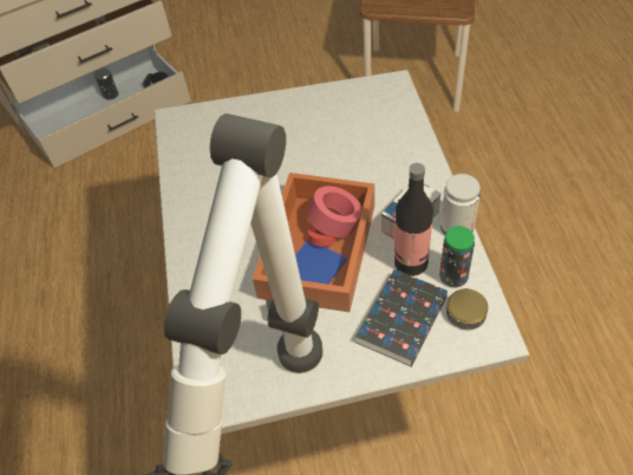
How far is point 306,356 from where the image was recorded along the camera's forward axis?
4.369ft

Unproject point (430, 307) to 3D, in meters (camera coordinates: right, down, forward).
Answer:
(0.234, 0.145, 1.384)

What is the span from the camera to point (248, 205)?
867mm

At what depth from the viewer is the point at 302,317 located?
1216 millimetres

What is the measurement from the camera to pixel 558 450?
194.7 cm

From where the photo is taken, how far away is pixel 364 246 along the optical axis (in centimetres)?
150.6

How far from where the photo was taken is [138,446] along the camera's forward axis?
207.5 cm

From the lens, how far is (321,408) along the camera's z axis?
4.337ft

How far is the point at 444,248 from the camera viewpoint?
4.465 feet

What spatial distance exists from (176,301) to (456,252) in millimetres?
651

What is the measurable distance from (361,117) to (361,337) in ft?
2.201

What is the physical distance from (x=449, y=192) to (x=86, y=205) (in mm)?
1698

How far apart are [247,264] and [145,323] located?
93.9 cm

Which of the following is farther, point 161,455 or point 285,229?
point 161,455

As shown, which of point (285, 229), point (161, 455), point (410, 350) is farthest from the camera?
point (161, 455)

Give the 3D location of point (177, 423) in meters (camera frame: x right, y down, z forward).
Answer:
(-0.178, 0.241, 0.904)

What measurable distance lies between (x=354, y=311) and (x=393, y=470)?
29.89 inches

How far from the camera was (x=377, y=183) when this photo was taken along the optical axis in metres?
1.639

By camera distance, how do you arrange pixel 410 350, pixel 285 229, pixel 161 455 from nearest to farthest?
pixel 285 229 < pixel 410 350 < pixel 161 455

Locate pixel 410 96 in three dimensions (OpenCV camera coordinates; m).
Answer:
(0.254, -0.383, 1.824)

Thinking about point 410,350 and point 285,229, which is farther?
point 410,350

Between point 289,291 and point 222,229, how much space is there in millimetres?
302
